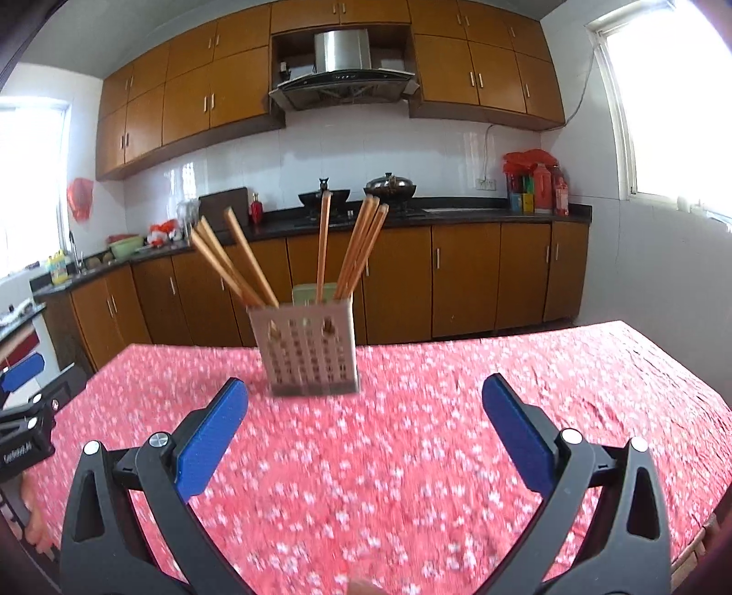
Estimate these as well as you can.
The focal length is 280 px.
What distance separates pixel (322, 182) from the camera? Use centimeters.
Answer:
The depth is 153.3 cm.
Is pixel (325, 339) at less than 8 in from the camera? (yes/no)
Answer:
No.
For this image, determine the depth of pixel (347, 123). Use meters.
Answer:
Around 1.700 m.
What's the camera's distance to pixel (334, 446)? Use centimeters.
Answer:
It's 28.8 cm away.
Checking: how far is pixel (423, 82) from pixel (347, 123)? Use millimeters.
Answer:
approx 622 mm
